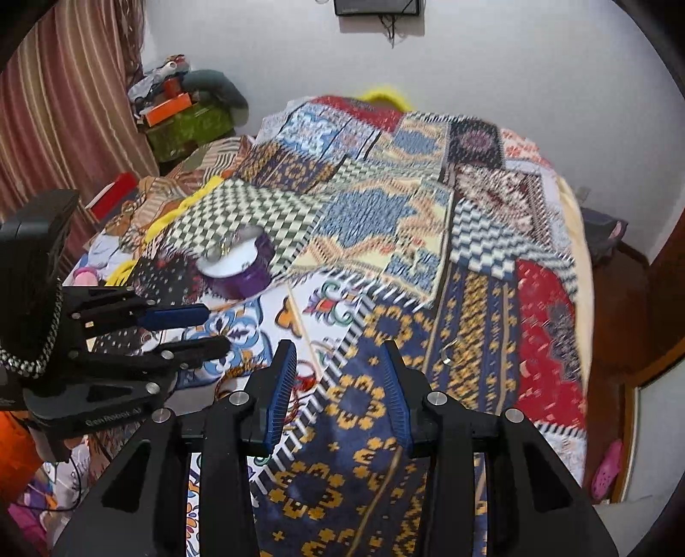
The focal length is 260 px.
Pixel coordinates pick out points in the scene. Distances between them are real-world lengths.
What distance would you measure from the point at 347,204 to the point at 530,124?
1257 mm

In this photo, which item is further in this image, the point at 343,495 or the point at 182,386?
the point at 182,386

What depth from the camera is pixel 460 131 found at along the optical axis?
0.56m

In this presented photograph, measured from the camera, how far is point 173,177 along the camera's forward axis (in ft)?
3.16

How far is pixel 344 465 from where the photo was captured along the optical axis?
0.437ft

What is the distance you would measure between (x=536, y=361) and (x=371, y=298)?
171 millimetres

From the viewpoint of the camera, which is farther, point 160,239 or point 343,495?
point 160,239

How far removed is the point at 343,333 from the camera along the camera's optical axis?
0.21m

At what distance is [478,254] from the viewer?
280mm

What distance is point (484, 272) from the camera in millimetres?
263

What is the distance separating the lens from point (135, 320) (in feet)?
0.48

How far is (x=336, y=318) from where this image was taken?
22.2cm

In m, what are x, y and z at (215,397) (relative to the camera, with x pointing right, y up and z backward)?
(-0.089, -0.085, -0.171)

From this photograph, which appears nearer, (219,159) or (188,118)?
(219,159)

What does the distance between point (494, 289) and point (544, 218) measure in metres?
0.28

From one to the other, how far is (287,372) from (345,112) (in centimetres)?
68.4

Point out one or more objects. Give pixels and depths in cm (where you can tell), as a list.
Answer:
- small silver ring [448,351]
- patchwork bedspread [407,205]: 32.5 cm

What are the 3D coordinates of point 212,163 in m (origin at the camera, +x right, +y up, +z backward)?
(-0.503, 0.498, -0.932)
